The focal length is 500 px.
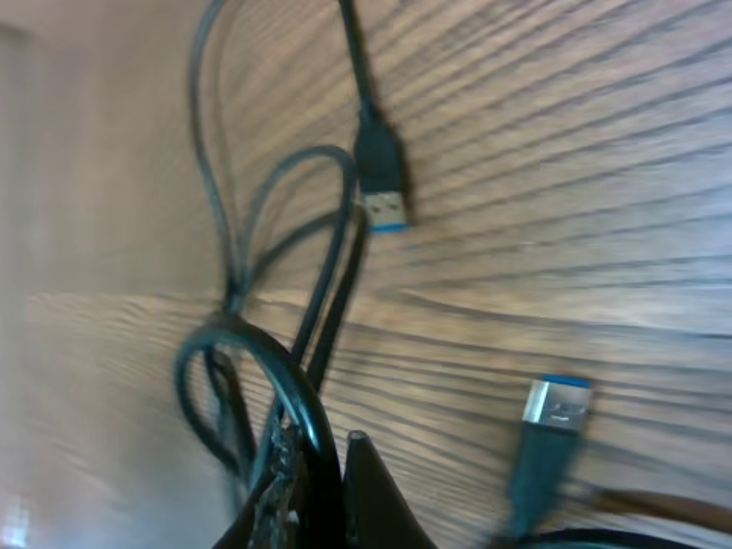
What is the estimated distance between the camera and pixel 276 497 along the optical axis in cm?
6.7

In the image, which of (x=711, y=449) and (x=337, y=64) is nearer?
(x=711, y=449)

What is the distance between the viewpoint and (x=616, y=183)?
0.416ft

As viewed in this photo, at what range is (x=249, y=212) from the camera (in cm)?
25.1

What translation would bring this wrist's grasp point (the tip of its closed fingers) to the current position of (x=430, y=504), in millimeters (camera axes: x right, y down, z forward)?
(27, 43, 74)

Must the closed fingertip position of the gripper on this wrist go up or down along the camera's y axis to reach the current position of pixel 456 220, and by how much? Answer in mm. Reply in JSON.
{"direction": "up", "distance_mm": 52}

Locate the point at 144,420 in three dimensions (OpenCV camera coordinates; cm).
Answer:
(-16.4, 10.8, 35.7)

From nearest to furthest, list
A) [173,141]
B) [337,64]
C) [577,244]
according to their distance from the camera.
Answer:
1. [577,244]
2. [337,64]
3. [173,141]

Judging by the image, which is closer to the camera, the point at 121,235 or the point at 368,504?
the point at 368,504

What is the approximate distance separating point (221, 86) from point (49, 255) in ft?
1.474

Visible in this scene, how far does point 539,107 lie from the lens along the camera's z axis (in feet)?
0.463

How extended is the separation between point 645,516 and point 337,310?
11.8 cm

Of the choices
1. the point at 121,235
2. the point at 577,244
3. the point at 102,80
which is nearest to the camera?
the point at 577,244

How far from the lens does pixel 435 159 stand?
0.167 m

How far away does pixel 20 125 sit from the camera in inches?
28.83

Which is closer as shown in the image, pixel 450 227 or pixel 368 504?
pixel 368 504

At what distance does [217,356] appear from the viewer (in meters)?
0.271

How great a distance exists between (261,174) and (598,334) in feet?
0.562

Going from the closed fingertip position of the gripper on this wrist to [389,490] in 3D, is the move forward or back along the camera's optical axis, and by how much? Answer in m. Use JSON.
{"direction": "back", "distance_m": 0.026}

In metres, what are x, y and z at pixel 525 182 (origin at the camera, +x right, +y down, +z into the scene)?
(0.045, -0.026, 0.144)

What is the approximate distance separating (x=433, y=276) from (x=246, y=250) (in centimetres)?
12.1

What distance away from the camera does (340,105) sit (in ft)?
0.660

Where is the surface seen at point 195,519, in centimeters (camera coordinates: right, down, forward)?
(-10.4, 14.9, 29.7)

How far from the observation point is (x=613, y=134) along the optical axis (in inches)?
5.02

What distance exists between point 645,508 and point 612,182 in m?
0.080

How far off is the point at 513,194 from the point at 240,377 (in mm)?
174

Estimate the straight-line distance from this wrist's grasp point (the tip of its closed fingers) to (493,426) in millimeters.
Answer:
72
